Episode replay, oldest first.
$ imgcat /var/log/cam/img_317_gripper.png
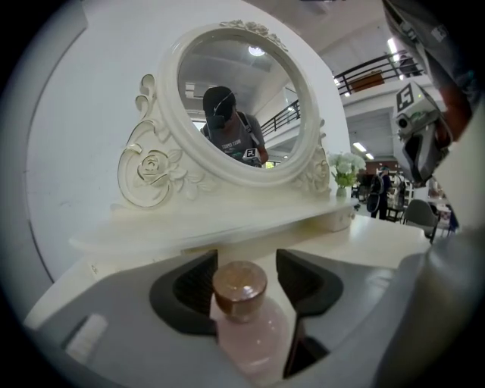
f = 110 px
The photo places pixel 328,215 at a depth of 29 cm.
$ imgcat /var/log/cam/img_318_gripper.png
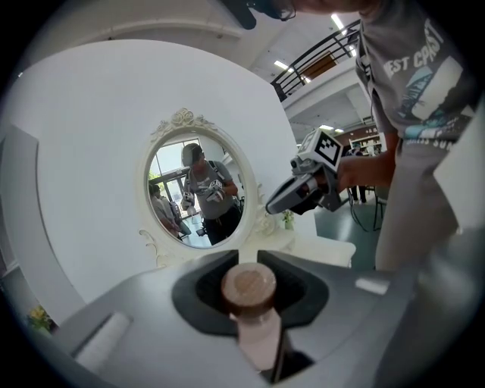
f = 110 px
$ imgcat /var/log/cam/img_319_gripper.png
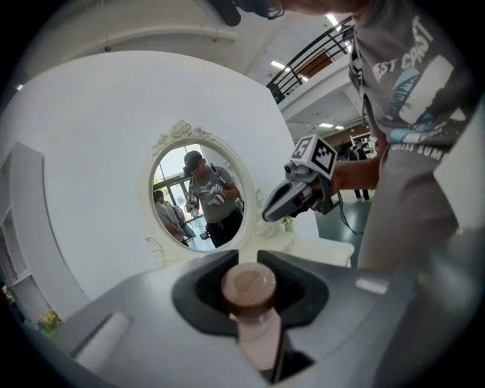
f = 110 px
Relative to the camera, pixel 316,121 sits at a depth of 360 cm.
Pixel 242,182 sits 66 cm from the camera.
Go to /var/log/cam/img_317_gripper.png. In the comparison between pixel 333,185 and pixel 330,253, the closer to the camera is pixel 330,253.
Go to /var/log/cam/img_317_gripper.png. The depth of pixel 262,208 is 28 cm.
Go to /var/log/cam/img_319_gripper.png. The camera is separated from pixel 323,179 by 18 cm.
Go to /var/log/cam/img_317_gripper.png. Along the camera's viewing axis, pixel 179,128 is 20 cm out.
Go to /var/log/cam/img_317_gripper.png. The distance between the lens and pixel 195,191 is 23 cm.
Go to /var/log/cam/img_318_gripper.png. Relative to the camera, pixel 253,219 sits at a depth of 62 cm.
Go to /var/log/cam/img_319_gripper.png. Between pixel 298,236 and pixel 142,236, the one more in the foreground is pixel 142,236.
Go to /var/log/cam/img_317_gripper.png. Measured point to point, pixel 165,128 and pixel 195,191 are 14 cm apart.
